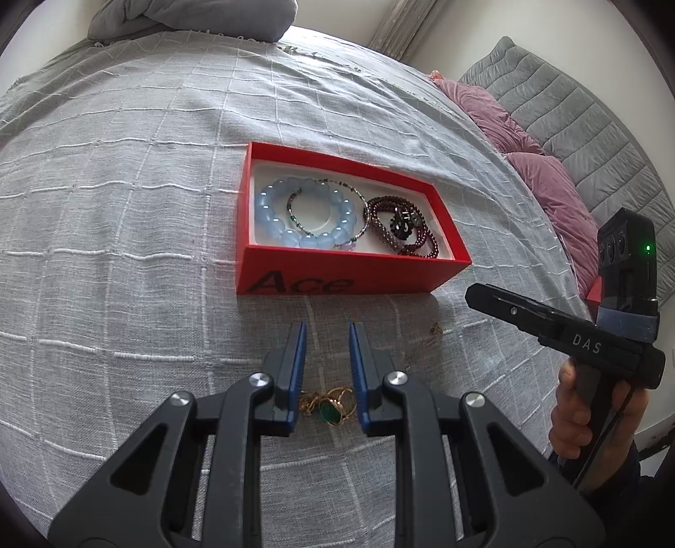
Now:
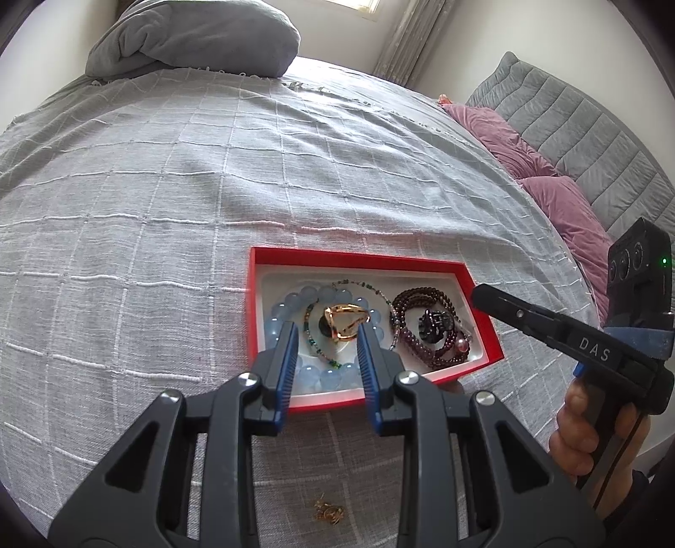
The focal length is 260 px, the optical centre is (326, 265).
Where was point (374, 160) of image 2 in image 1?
[359, 112]
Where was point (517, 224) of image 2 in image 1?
[496, 186]
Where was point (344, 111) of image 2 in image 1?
[334, 73]
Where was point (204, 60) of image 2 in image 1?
[205, 23]
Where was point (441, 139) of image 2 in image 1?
[428, 106]
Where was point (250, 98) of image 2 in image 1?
[247, 57]
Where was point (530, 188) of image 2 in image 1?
[514, 162]
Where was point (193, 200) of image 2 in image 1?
[196, 129]
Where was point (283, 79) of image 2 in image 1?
[278, 44]
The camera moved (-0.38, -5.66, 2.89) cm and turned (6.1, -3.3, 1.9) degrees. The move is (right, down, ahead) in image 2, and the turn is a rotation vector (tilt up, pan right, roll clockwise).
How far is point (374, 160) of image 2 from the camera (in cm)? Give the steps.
Same point in image 1: (359, 112)
Lens distortion: too large to triangulate
Estimated depth: about 37.4 cm
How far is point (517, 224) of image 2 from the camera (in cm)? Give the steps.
Same point in image 1: (496, 186)
Lens distortion: too large to triangulate
Estimated depth: about 46.9 cm
